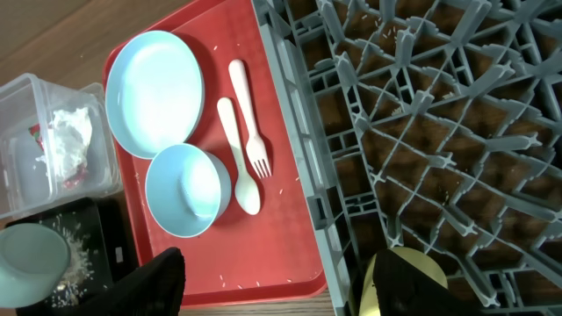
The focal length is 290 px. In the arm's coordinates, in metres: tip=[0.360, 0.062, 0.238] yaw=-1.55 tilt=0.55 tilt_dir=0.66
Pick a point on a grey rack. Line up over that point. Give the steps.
Grey rack: at (430, 174)
Going straight down, the gripper lands at: (353, 190)
Error right in the image: about 0.077 m
Error up in the image: about 0.020 m
Image right, in the arm's axes = (cos(yaw), sin(yaw)) = (cos(-1.55), sin(-1.55)) = (0.021, -1.000)
Image up, in the arm's axes = (-sin(yaw), cos(yaw)) = (1.000, 0.021)
Move = error right * image right + error up * image up = 0.077 * (0.021, -1.000) + 0.020 * (1.000, 0.021) = (0.022, -0.077) m
New position = tip + move = (0.360, 0.062) + (0.022, -0.077) = (0.382, -0.015) m
Distance to move = sqrt(0.022^2 + (-0.077)^2) = 0.080 m
Lined up already (within 0.02 m)? 0.080 >= 0.02, so no
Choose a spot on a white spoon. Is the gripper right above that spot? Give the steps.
White spoon: at (247, 192)
Going straight down, the gripper lands at: (353, 190)
Error right in the image: about -0.133 m
Error up in the image: about -0.008 m
Image right, in the arm's axes = (cos(yaw), sin(yaw)) = (cos(-1.55), sin(-1.55)) = (0.021, -1.000)
Image up, in the arm's axes = (-sin(yaw), cos(yaw)) = (1.000, 0.021)
Move = error right * image right + error up * image up = -0.133 * (0.021, -1.000) + (-0.008) * (1.000, 0.021) = (-0.011, 0.133) m
New position = tip + move = (0.360, 0.062) + (-0.011, 0.133) = (0.349, 0.195) m
Distance to move = sqrt((-0.011)^2 + 0.133^2) = 0.133 m
Lined up (within 0.02 m)? 0.133 >= 0.02, so no
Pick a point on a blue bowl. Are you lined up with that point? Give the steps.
Blue bowl: at (188, 188)
Going straight down, the gripper lands at: (353, 190)
Error right in the image: about -0.230 m
Error up in the image: about -0.007 m
Image right, in the arm's axes = (cos(yaw), sin(yaw)) = (cos(-1.55), sin(-1.55)) = (0.021, -1.000)
Image up, in the arm's axes = (-sin(yaw), cos(yaw)) = (1.000, 0.021)
Move = error right * image right + error up * image up = -0.230 * (0.021, -1.000) + (-0.007) * (1.000, 0.021) = (-0.012, 0.230) m
New position = tip + move = (0.360, 0.062) + (-0.012, 0.230) = (0.348, 0.292) m
Distance to move = sqrt((-0.012)^2 + 0.230^2) = 0.230 m
Lined up (within 0.02 m)? 0.230 >= 0.02, so no
